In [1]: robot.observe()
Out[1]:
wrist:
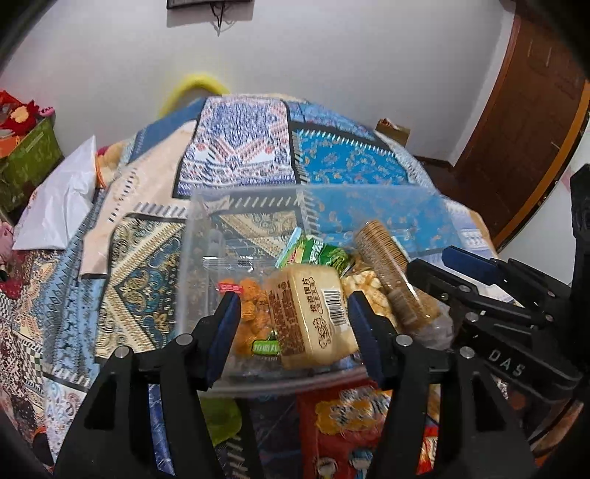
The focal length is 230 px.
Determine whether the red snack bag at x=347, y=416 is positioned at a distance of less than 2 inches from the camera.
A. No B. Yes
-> A
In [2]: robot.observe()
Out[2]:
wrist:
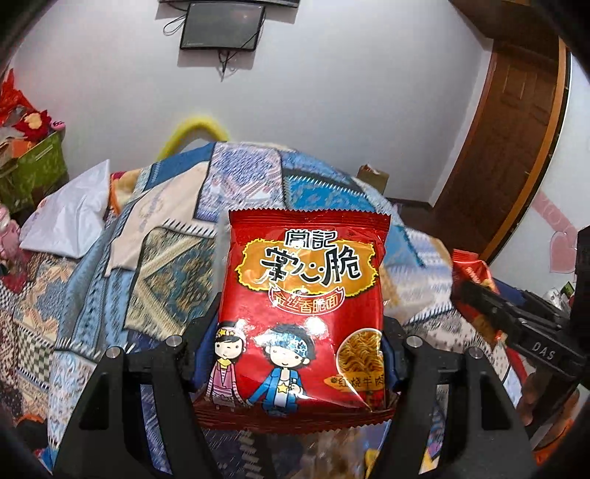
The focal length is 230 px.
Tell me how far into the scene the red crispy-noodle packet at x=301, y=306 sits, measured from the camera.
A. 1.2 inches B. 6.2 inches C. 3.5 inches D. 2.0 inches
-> C
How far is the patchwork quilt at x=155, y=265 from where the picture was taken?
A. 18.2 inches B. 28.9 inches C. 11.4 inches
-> C
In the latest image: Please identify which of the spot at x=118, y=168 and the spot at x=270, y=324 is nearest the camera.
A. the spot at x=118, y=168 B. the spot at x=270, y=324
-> B
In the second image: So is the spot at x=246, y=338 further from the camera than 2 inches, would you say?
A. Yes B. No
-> A
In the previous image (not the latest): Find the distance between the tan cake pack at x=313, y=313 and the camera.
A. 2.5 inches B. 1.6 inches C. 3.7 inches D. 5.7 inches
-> D
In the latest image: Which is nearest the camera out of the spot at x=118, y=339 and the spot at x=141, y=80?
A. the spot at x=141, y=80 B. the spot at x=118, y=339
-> B
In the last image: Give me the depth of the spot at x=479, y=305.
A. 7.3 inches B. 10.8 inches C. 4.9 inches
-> C
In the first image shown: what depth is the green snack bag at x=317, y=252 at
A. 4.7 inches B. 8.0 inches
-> B
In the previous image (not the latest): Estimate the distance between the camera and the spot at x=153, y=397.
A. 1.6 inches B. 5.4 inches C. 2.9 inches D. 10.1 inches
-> B
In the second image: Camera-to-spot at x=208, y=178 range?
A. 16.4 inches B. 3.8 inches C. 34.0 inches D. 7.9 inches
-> A
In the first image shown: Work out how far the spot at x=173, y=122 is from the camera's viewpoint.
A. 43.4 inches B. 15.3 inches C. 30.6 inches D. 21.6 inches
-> B
